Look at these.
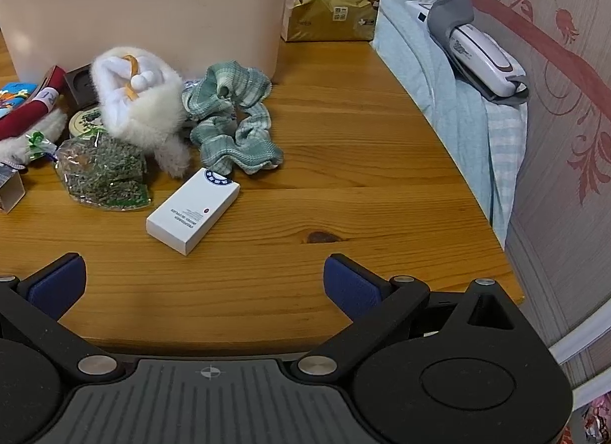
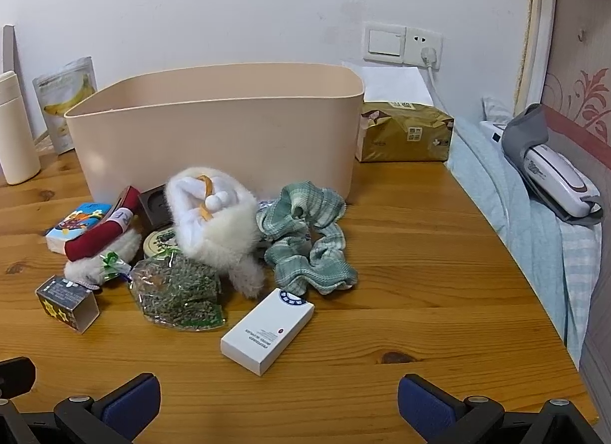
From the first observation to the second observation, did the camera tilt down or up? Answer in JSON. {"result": "up"}
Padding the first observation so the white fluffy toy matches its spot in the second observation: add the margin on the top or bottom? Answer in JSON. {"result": "top"}
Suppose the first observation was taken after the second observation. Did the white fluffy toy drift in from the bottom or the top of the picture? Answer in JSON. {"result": "the bottom"}
